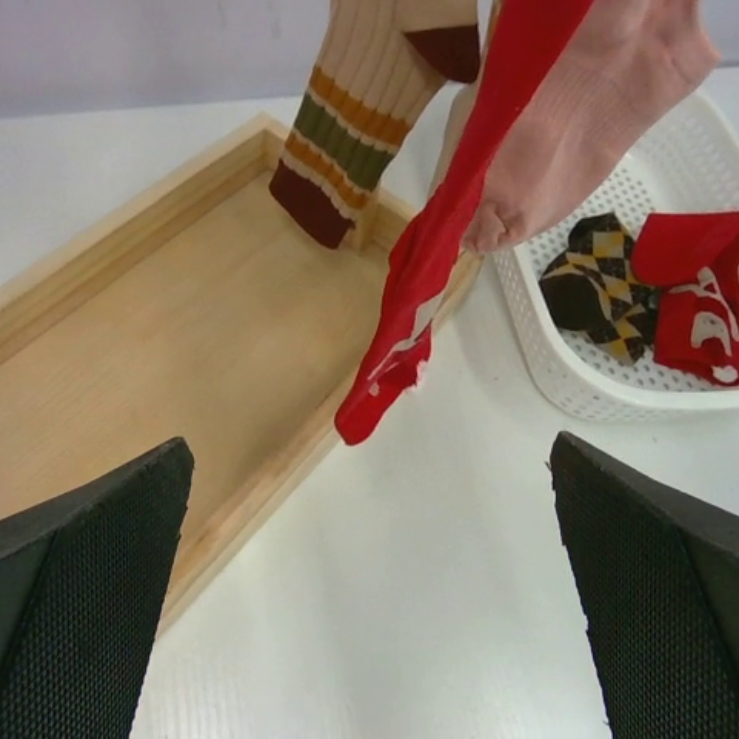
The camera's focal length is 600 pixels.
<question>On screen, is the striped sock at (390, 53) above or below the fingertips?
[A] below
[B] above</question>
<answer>B</answer>
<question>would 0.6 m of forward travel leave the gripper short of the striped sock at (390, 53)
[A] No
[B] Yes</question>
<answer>A</answer>
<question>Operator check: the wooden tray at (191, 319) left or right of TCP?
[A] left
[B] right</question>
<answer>A</answer>
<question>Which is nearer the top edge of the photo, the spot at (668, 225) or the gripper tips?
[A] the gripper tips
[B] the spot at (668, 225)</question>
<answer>B</answer>
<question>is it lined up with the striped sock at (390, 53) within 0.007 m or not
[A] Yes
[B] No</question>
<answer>B</answer>
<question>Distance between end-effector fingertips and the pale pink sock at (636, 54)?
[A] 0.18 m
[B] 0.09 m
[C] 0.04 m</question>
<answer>A</answer>
